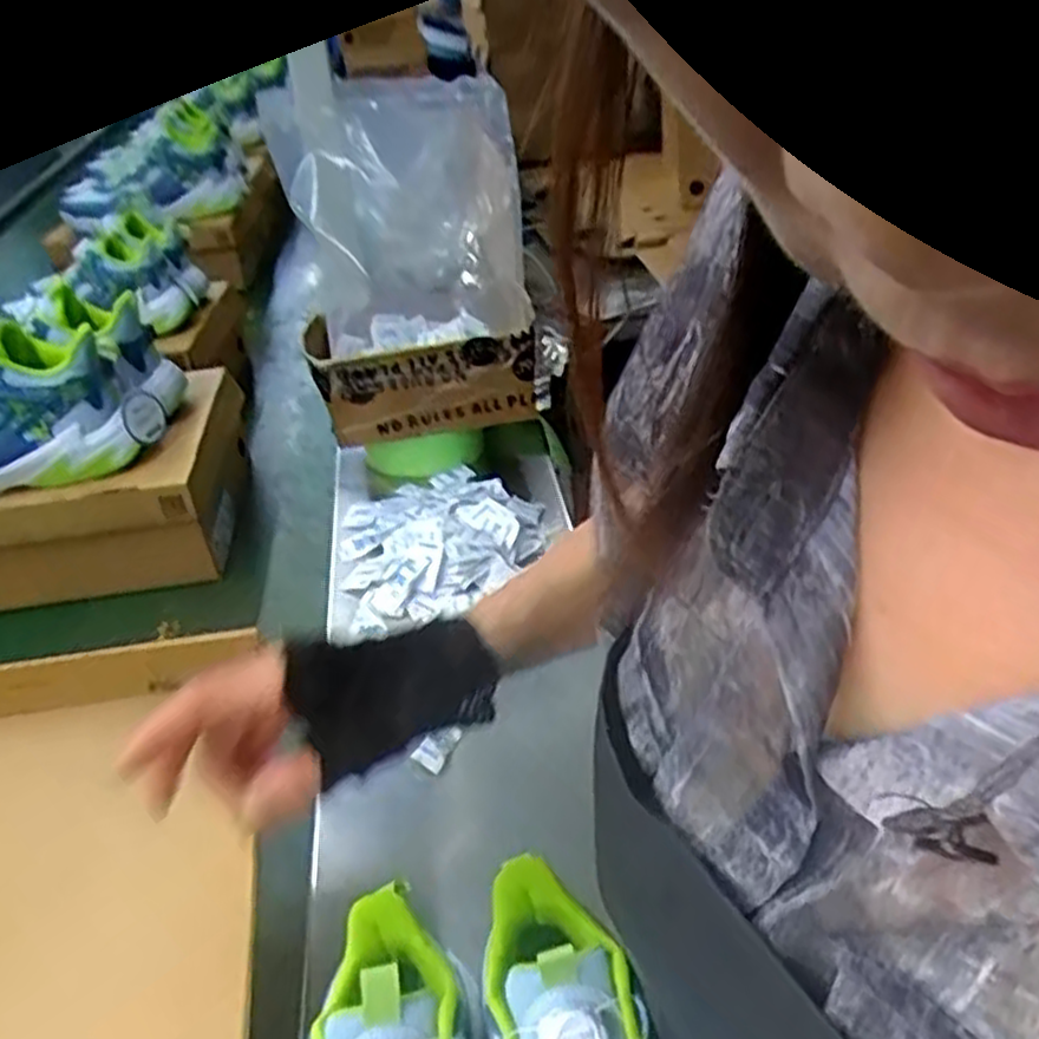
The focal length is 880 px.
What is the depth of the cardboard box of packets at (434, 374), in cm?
95.7
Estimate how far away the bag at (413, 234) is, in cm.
93.1
